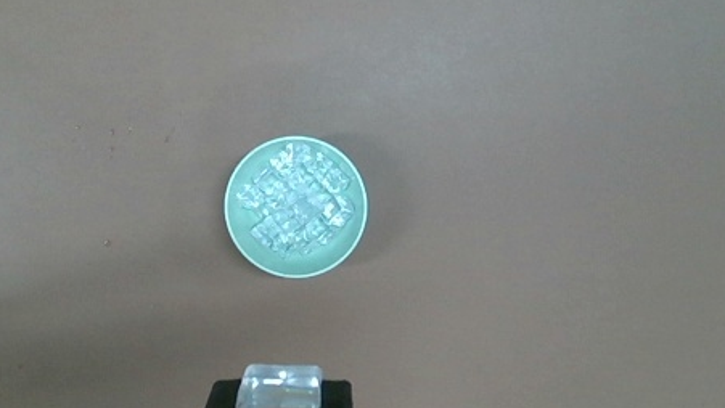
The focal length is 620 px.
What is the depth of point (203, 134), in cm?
63.1
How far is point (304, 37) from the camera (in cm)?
62.0
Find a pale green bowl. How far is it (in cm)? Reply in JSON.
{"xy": [243, 227], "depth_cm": 60.6}
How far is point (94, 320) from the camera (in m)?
0.65
